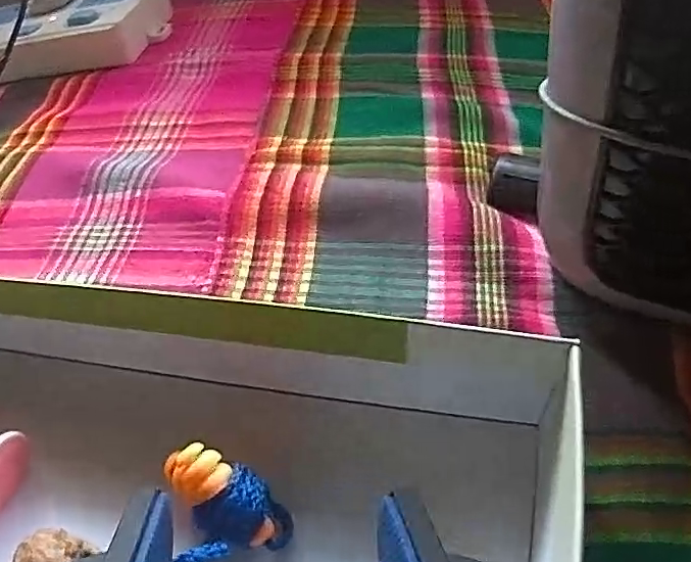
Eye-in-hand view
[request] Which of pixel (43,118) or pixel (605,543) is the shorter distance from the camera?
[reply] pixel (605,543)
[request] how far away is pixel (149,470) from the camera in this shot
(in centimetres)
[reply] 14.9 cm
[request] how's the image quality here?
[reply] bright but a bit soft and grainy
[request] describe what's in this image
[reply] A gripper's two jaws reach into a white open box holding a small blue and orange knitted-looking item and a few other objects, on a colorful plaid cloth with a white power strip and a grey and black appliance nearby.
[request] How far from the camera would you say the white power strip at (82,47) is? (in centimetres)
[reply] 30.4 cm
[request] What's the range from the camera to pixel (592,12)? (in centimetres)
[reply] 12.4 cm
